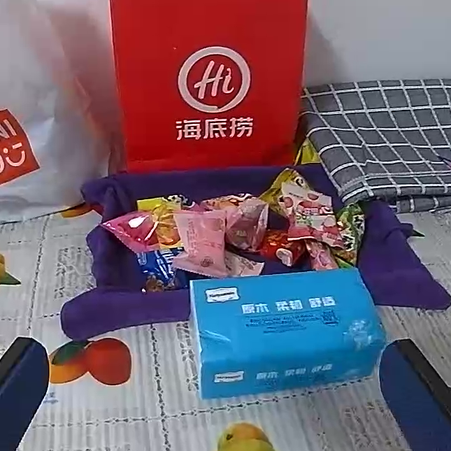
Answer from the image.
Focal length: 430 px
Q: teleop here, will the blue tissue pack at (270, 332) fit between the pads at 5 cm open?
A: no
Q: Which is farther from the spot the photo was taken from, the red paper bag at (208, 52) or the grey checked cloth at (410, 143)?
A: the grey checked cloth
